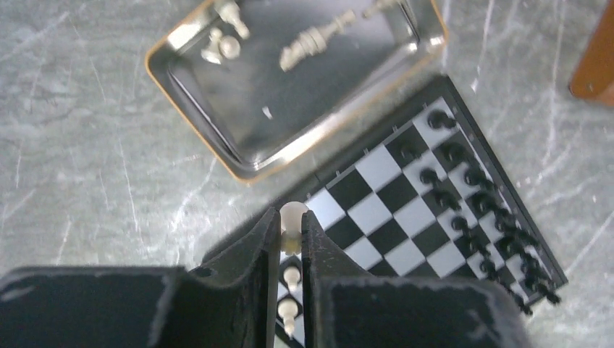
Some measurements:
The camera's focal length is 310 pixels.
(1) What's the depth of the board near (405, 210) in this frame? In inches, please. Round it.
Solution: ~12 in
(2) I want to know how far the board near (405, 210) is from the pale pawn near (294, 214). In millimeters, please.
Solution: ~191 mm
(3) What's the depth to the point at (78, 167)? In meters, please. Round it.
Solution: ~0.28 m
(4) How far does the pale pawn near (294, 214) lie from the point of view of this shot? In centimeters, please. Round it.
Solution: ~13 cm
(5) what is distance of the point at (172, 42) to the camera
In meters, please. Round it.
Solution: ~0.22 m
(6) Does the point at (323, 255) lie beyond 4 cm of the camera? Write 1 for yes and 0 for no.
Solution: 1
